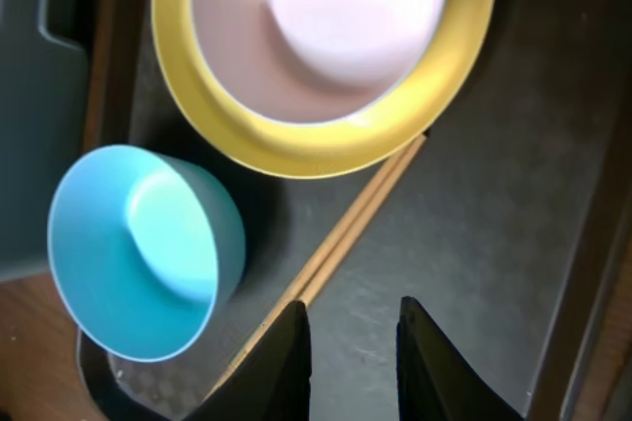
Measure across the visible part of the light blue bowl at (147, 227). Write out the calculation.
Physical size ~ 11.6 cm
Edge pixels: (48, 228), (237, 284)
Size in pixels = sqrt((237 - 48)**2 + (284 - 228)**2) = 197 px
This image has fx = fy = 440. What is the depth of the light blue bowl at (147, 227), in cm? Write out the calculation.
Distance from the camera = focal length * physical size / size in pixels = 440 * 11.6 / 197 = 25.9 cm
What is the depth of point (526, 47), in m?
0.201
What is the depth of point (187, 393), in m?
0.292
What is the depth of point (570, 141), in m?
0.199
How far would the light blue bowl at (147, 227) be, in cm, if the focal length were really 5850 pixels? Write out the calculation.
Distance from the camera = focal length * physical size / size in pixels = 5850 * 11.6 / 197 = 344.5 cm
